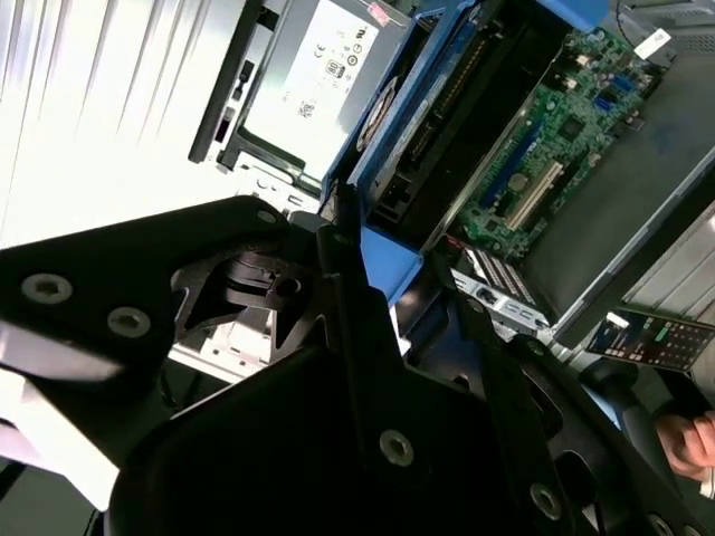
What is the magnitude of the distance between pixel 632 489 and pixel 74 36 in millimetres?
559

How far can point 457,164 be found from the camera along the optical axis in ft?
0.458

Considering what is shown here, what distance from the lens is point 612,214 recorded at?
401 mm

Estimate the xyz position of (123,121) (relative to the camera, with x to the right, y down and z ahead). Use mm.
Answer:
(-252, -157, 476)

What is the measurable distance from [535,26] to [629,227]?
308 millimetres

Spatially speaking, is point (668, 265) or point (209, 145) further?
point (668, 265)

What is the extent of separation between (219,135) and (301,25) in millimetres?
94

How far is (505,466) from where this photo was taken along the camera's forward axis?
0.073 meters

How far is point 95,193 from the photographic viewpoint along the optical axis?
513 millimetres

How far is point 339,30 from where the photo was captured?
0.293 m

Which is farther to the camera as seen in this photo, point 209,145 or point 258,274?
point 209,145

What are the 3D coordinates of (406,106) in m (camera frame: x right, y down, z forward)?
(0.016, -0.052, 0.144)

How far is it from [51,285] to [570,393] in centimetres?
11.1

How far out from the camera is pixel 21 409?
65 millimetres

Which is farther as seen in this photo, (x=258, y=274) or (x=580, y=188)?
(x=580, y=188)

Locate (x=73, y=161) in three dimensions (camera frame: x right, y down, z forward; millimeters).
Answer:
(-321, -119, 497)

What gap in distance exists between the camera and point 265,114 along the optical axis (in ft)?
1.041

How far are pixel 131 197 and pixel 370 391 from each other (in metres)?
0.525

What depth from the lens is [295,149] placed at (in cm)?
32.9

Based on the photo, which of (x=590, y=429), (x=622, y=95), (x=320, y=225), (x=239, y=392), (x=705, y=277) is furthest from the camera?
(x=705, y=277)

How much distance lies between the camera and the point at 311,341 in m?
0.097

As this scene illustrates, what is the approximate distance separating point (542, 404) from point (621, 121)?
0.445 m

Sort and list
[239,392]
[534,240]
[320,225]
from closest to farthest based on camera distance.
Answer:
[239,392]
[320,225]
[534,240]
